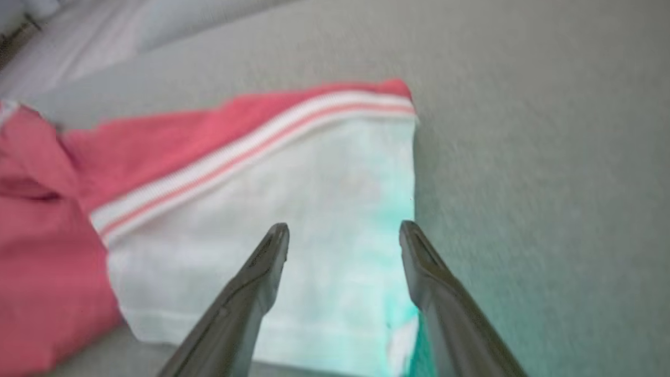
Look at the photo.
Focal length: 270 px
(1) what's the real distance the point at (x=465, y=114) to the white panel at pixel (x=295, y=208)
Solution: 4.5 in
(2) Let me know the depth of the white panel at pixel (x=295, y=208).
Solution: 5.1 in
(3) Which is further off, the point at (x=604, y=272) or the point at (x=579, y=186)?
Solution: The point at (x=579, y=186)
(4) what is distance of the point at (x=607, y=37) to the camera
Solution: 7.2 in
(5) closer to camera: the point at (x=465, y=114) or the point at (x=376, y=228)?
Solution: The point at (x=376, y=228)
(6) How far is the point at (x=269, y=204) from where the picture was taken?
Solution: 5.2 in
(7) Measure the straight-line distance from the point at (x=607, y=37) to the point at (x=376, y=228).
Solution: 8.6 in
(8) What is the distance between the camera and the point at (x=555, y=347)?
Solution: 3.7 in
